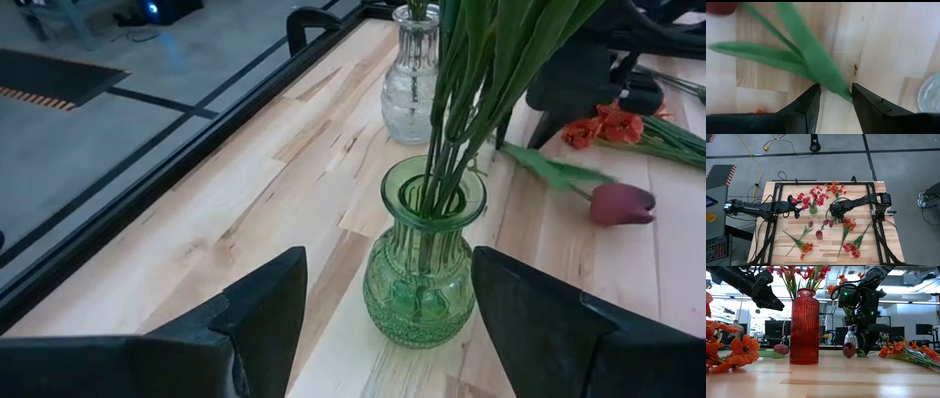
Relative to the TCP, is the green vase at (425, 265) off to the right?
yes

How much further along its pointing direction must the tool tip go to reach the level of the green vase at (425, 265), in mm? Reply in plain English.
Approx. 75 mm.

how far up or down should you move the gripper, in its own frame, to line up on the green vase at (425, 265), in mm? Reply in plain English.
Nudge it 43 mm down.

